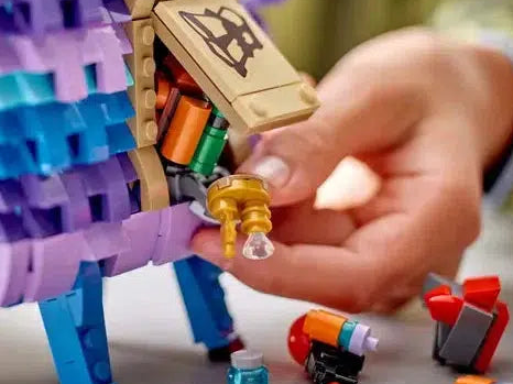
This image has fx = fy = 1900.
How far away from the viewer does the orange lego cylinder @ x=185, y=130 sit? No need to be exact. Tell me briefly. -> Maybe 46 centimeters.
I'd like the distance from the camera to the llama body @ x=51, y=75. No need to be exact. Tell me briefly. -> It's about 43 centimeters away.
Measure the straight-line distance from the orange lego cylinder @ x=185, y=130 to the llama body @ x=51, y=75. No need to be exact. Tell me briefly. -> My estimate is 4 centimeters.
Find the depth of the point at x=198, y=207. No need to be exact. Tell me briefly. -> The depth is 46 centimeters.
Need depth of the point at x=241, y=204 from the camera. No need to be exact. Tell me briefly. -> That's 46 centimeters.
